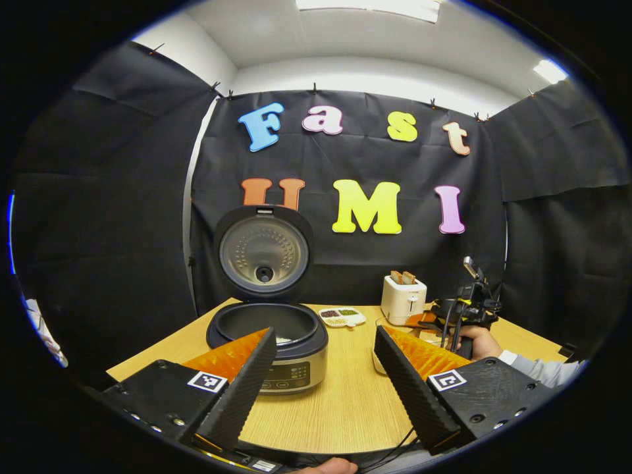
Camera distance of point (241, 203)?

Roughly 936 mm.

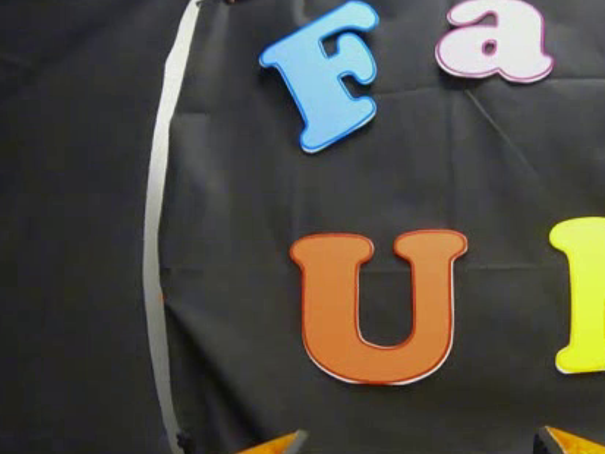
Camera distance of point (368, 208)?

Roughly 774 mm.

